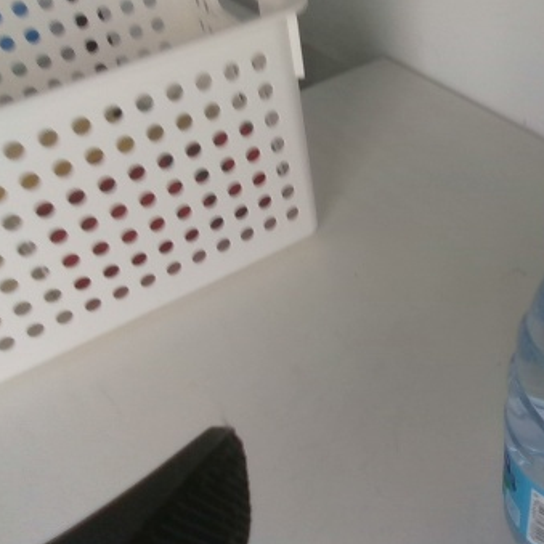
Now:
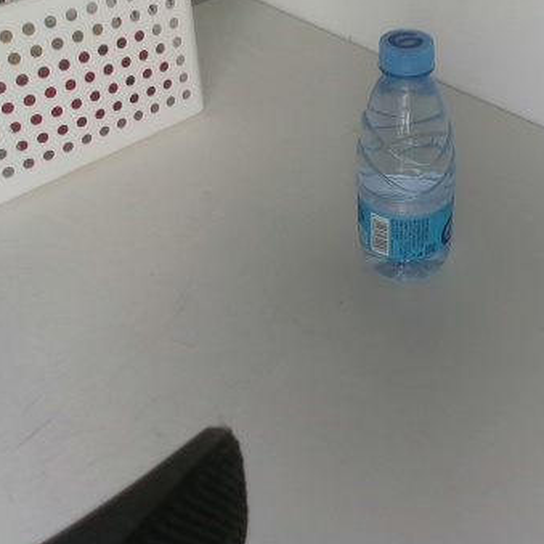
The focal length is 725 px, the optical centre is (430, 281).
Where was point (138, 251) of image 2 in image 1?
hidden
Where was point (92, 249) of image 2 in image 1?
[119, 456]
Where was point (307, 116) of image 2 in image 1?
[452, 243]
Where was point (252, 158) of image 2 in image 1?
[368, 309]
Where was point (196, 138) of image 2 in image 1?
[299, 273]
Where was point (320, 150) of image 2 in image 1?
[464, 300]
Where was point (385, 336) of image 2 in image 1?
out of view
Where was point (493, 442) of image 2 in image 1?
out of view
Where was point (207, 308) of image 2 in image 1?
out of view
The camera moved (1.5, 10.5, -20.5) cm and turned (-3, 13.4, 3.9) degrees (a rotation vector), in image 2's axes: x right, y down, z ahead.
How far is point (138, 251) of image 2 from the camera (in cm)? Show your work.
Same point in image 1: hidden, so can't triangulate
Depth by eye: about 52.9 cm
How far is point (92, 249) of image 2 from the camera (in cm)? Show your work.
Same point in image 1: (119, 456)
Lens distortion: small
With the camera's turn undone = (119, 456) rotated by (3, -13.4, -3.9) degrees = (-89, 467)
Parallax in y = 467 - 249 = 218 px
Pixels from centre = 467 - 281 = 186 px
Depth = (focal length * move down - pixels from centre * move ahead) / parallax = (725 * 10.5 - 186 * (-20.5)) / 218 = (7612.5 - (-3813)) / 218 = 11425.5 / 218 = 52.4 cm
